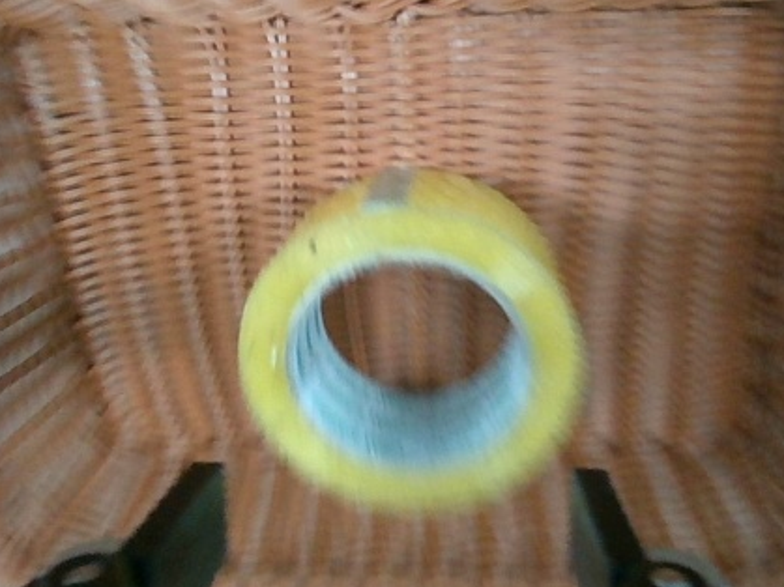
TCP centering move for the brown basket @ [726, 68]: right 11.0 centimeters and up 11.6 centimeters
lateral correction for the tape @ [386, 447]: left 1.1 centimeters
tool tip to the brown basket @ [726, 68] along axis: 10.0 centimeters
